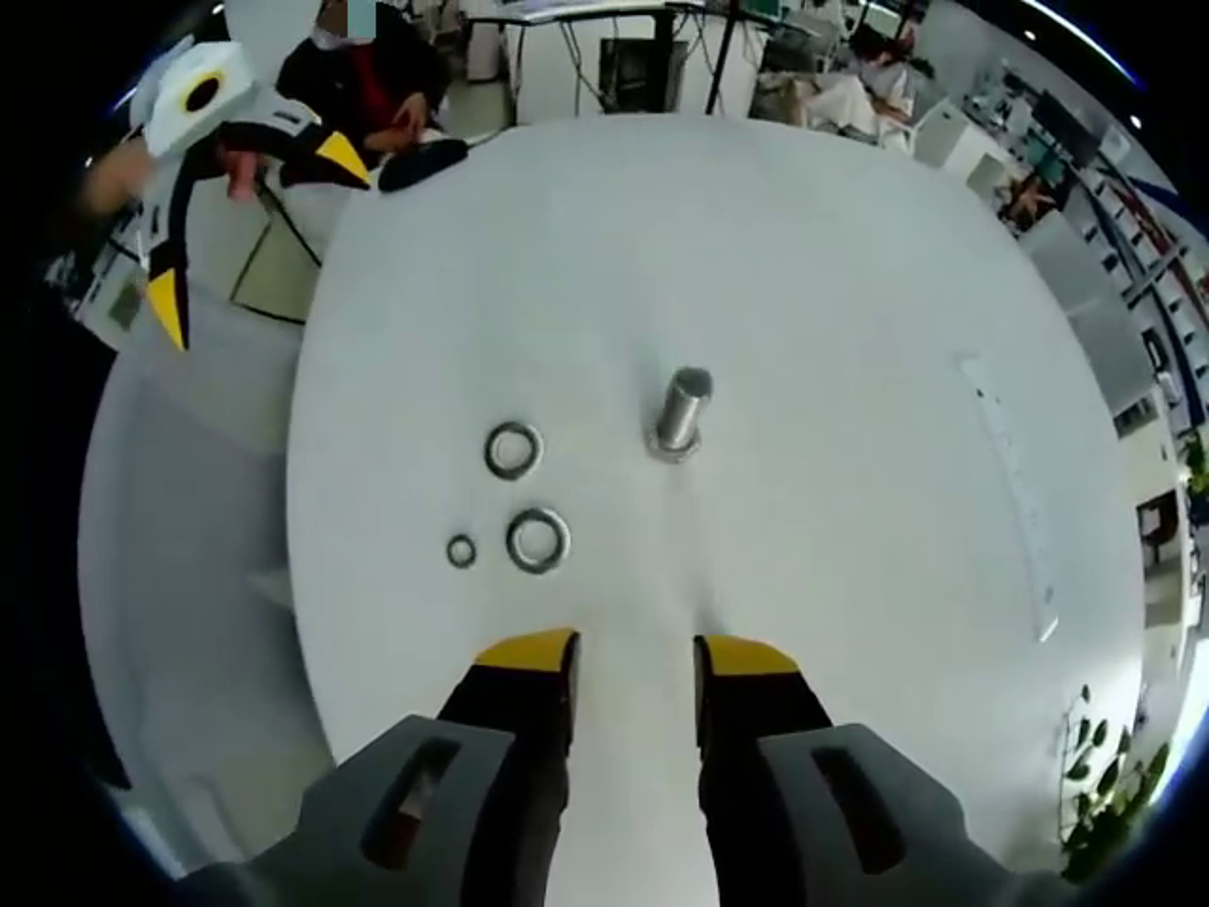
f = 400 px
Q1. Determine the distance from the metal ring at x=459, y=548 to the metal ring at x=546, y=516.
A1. 5.3 cm

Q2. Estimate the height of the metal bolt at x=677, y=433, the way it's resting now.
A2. 6.5 cm

